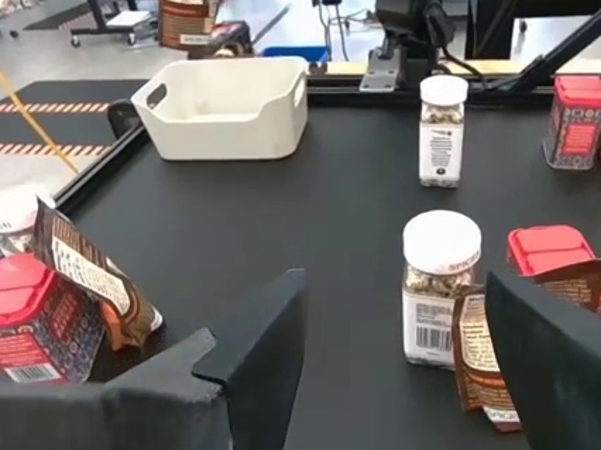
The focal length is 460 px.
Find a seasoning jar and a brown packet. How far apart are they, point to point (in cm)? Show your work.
Seasoning jar: at (442, 234), depth ~ 26.8 cm
Brown packet: at (65, 250), depth ~ 30.2 cm
Gap across the image ~ 24.4 cm
Depth gap = 30.2 - 26.8 = 3.4 cm
Total distance = sqrt(gap across the image**2 + depth gap**2) = sqrt(24.4**2 + 3.4**2) = 24.6 cm
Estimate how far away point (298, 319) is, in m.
0.094
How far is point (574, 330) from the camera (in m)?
0.073
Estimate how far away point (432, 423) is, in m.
0.286
